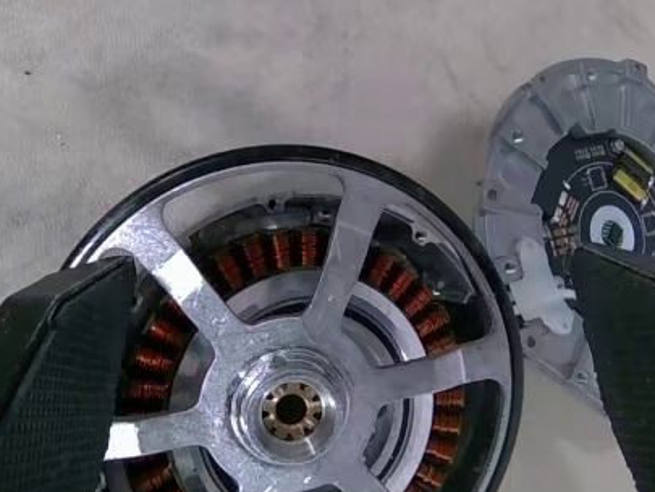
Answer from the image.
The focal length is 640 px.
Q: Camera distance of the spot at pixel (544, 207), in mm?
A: 163 millimeters
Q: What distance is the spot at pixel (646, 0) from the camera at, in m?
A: 0.208 meters
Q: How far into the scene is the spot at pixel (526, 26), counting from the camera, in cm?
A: 18.9 centimeters
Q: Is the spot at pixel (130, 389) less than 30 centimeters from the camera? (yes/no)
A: yes
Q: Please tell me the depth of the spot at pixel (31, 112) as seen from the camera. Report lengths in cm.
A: 13.5 centimeters
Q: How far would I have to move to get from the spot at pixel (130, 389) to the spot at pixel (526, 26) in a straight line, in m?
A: 0.151 meters
